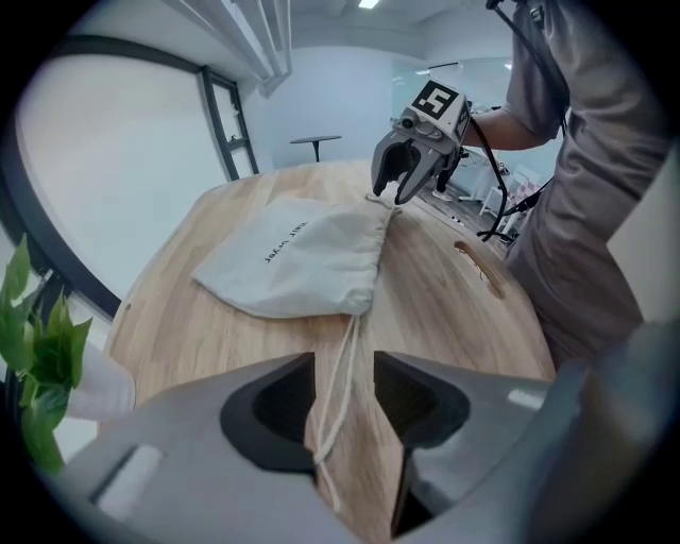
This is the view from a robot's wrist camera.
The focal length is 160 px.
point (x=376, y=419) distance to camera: 4.2 inches
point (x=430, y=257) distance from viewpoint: 8.8 inches
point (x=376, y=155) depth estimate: 8.9 inches
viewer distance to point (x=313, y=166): 22.8 inches
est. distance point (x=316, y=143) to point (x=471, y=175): 98.9 inches
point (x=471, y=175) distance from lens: 75.8 inches
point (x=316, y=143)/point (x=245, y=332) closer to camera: point (x=245, y=332)
